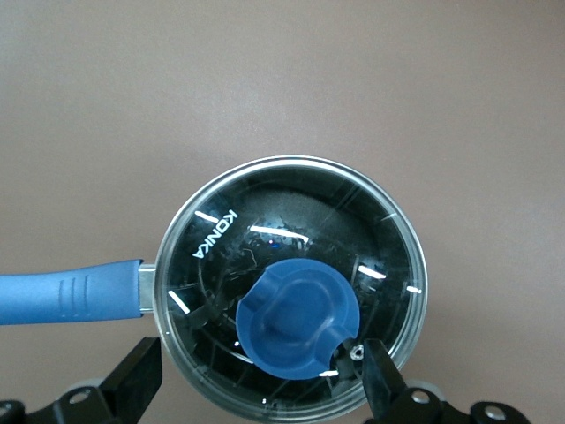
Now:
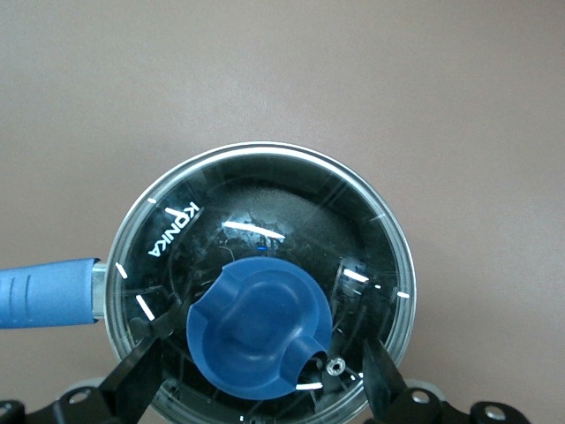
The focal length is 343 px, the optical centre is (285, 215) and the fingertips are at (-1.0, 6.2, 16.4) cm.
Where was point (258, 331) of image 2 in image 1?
[294, 321]
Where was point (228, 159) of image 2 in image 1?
[261, 171]
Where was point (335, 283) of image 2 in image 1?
[352, 280]
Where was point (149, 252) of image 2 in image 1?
[193, 254]
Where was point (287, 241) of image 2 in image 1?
[315, 243]
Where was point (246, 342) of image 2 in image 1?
[284, 331]
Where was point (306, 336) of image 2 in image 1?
[337, 325]
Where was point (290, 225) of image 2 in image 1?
[318, 229]
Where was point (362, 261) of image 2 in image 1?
[380, 260]
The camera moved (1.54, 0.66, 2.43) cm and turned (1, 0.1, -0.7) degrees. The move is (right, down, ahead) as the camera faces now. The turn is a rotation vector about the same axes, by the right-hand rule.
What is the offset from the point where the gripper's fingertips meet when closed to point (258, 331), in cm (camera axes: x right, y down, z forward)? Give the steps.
Same point in image 1: (294, 321)
Lens distortion: small
Corrected for the turn = (294, 321) rotated by (-1, -0.1, 0.7) degrees = (292, 328)
Disparity in x = 292 − 258 = 34 px
Pixels from centre = 292 − 285 = 7 px
Depth = (focal length × move right − pixels from centre × move ahead) ÷ disparity = (343 × 1.54 − 7 × 2.43) ÷ 34 = (528.22 − 17.01) ÷ 34 = 511.21 ÷ 34 = 15.0 cm
Right of the camera = (x − centre x) × depth ÷ focal length = (258 − 285) × 15.0 ÷ 343 = -1.2 cm
Down from the camera = (y − centre y) × depth ÷ focal length = (331 − 215) × 15.0 ÷ 343 = 5.1 cm
From the fingertips = (right, down, depth) − fingertips = (-1.2, 5.1, 15.0) − (-1.0, 6.2, 16.4) = (-0.2, -1.1, -1.4) cm
Would closing now pinch that exact spot? maybe
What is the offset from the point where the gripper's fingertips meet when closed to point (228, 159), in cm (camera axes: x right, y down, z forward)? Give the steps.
Same point in image 1: (261, 171)
Lens distortion: small
Corrected for the turn = (261, 171) rotated by (-1, -0.1, 0.7) degrees = (261, 177)
Disparity in x = 261 − 228 = 33 px
Pixels from centre = 261 − 285 = -24 px
Depth = (focal length × move right − pixels from centre × move ahead) ÷ disparity = (343 × 1.54 − (-24) × 2.43) ÷ 33 = (528.22 − (-58.32)) ÷ 33 = 586.54 ÷ 33 = 17.8 cm
Right of the camera = (x − centre x) × depth ÷ focal length = (228 − 285) × 17.8 ÷ 343 = -3.0 cm
Down from the camera = (y − centre y) × depth ÷ focal length = (159 − 215) × 17.8 ÷ 343 = -2.9 cm
From the fingertips = (right, down, depth) − fingertips = (-3.0, -2.9, 17.8) − (-1.0, 6.2, 16.4) = (-2.0, -9.1, 1.4) cm
Would closing now pinch that exact spot? no
